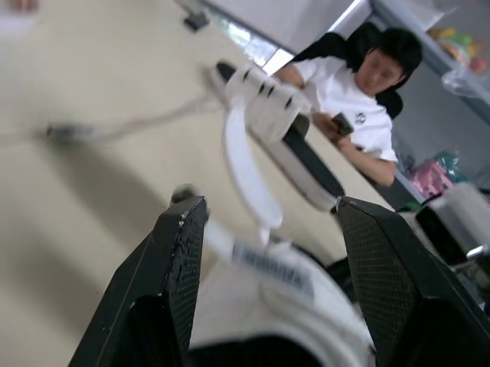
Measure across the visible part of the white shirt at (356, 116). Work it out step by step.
Real size ~ 55.2 cm
Endpoints: (308, 60), (395, 162)
Size in pixels = sqrt((395 - 308)**2 + (162 - 60)**2) = 134 px
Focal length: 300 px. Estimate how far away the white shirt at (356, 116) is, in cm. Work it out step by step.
Distance = focal length * real size / size in pixels = 300 * 55.2 / 134 = 123.6 cm
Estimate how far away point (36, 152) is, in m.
0.177
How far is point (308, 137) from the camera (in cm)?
51.4
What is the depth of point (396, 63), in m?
1.141
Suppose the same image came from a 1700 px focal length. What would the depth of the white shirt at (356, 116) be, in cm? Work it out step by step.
Distance = focal length * real size / size in pixels = 1700 * 55.2 / 134 = 700.3 cm
